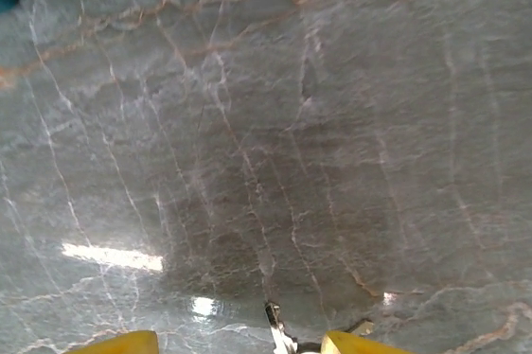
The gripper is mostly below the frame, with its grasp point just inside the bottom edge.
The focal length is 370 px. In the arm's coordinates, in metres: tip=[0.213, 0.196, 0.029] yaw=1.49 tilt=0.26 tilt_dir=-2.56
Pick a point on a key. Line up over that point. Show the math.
Key: pixel (283, 349)
Going straight down, the gripper lands at: (249, 313)
Offset right in the picture ~ 0.011 m
Offset up in the picture ~ -0.011 m
Picture right, in the arm's axes = (cos(yaw), sin(yaw)) = (cos(1.49), sin(1.49)) = (0.081, 0.997)
Picture up, in the arm's axes = (-sin(yaw), cos(yaw)) = (-0.997, 0.081)
Move = offset right * picture right + offset up * picture up = 0.011 * (0.081, 0.997) + (-0.011) * (-0.997, 0.081) = (0.012, 0.010) m
New position = tip + move = (0.213, 0.196) + (0.012, 0.010) = (0.225, 0.206) m
Length of the move = sqrt(0.012**2 + 0.010**2) = 0.016 m
Lined up before the move (within 0.02 m)? 0.016 < 0.02, so yes
